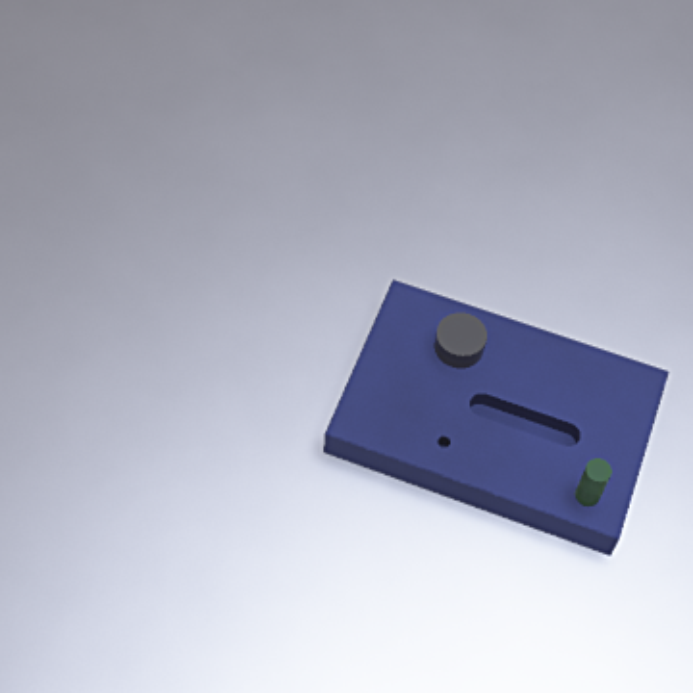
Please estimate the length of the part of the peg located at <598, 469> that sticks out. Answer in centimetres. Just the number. 2.0
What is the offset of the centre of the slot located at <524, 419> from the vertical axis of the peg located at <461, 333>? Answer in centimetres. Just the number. 3.7
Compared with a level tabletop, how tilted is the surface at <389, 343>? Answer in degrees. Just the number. 0
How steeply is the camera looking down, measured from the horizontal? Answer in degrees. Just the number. 59
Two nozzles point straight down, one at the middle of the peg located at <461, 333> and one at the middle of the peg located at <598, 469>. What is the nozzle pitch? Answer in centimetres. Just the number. 7.2
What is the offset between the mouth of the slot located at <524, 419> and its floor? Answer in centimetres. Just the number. 0.8
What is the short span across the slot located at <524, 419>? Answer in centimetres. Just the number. 1.0
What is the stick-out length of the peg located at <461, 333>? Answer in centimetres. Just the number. 0.9
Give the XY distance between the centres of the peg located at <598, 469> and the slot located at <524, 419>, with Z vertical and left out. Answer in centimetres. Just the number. 3.5
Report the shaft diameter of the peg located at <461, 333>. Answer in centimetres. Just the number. 1.8
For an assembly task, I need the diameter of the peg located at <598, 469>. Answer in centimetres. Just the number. 0.9
